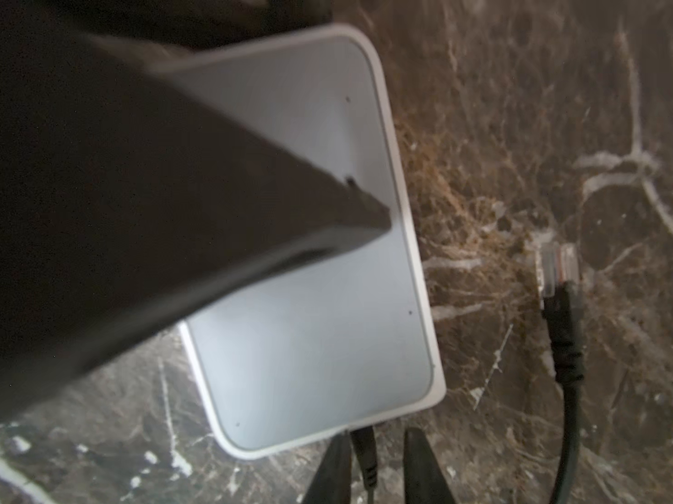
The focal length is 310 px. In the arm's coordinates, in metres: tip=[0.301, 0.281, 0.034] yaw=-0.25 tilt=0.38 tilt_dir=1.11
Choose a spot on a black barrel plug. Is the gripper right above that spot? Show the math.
Black barrel plug: pixel (364, 456)
Spot straight below the gripper: (371, 423)
Error right in the image ≈ -0.002 m
Error up in the image ≈ -0.013 m
Image right, in the arm's axes = (cos(yaw), sin(yaw)) = (cos(-0.25), sin(-0.25)) = (0.969, -0.247)
Image up, in the arm's axes = (-sin(yaw), cos(yaw)) = (0.247, 0.969)
Move = error right * image right + error up * image up = -0.002 * (0.969, -0.247) + (-0.013) * (0.247, 0.969) = (-0.005, -0.012) m
Goal = tip + move = (0.301, 0.281) + (-0.005, -0.012) = (0.296, 0.269) m
Distance to move = sqrt((-0.005)^2 + (-0.012)^2) = 0.013 m
Lined up (within 0.02 m)? 0.013 < 0.02, so yes
